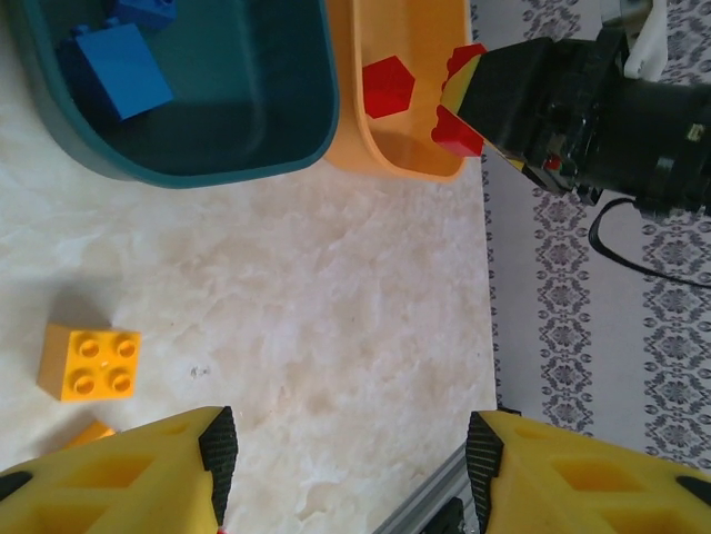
Q1. If something struck the orange lego near (x=87, y=364) on its left as seen in the photo, would the orange lego near (x=87, y=364) move toward the edge or the middle of the frame?
A: the middle
B: the edge
A1. A

Q2. If the image gets a direction arrow showing which way the orange lego near (x=87, y=364) must move to reach the gripper, does it point right or left?
A: left
B: right
A2. B

Q3. Would the teal tub near (x=246, y=63) appear on the left or right if this photo were shown mirrored?
A: right
B: left
A3. A

